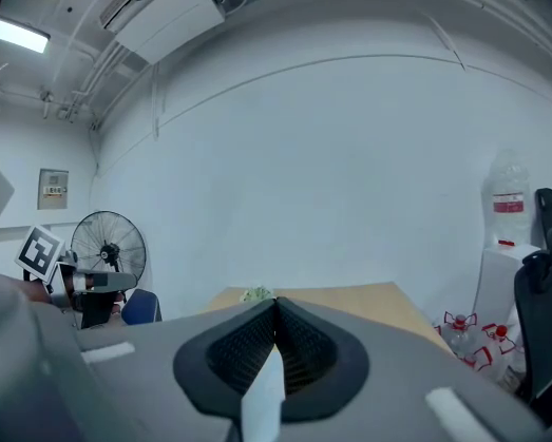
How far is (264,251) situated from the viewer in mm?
968

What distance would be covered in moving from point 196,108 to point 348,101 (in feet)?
4.124

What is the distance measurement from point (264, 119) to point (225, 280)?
3.726ft

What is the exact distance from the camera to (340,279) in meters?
0.830

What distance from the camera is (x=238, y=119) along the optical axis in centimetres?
104.4

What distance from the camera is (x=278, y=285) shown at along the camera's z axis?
3.073 ft

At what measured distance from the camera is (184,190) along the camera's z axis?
3.853ft

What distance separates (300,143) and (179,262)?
49.33 inches

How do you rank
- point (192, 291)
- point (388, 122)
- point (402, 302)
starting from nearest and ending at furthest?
point (402, 302)
point (388, 122)
point (192, 291)

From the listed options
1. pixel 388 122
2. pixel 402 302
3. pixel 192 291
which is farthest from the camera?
pixel 192 291

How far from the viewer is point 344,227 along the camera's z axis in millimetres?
825

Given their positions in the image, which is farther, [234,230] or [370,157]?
[234,230]

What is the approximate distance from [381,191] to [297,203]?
473 mm

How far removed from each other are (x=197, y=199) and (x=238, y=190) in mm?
354

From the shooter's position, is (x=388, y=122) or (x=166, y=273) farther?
(x=166, y=273)

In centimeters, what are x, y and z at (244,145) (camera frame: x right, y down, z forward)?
(-21.7, -52.0, 102.4)

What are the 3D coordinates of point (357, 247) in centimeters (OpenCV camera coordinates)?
(44.3, 14.4, 80.7)

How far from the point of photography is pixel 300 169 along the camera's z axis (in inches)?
35.47

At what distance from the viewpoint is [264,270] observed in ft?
3.172

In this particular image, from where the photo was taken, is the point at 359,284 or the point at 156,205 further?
the point at 156,205

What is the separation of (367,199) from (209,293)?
123.3 cm

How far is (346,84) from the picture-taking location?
0.799 metres

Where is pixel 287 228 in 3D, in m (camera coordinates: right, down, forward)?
(0.067, 0.043, 0.924)
